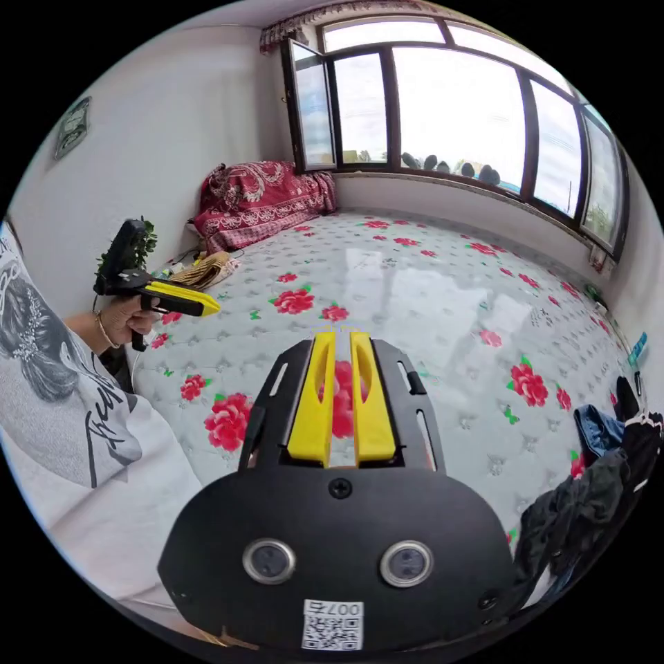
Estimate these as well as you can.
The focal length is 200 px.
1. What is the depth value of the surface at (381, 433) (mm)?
64 mm or so.
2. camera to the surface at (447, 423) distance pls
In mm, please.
I'd estimate 281 mm.
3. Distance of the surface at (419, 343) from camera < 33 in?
yep
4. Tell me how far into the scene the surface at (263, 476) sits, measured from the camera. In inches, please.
Approximately 2 in.
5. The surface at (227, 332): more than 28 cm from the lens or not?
yep
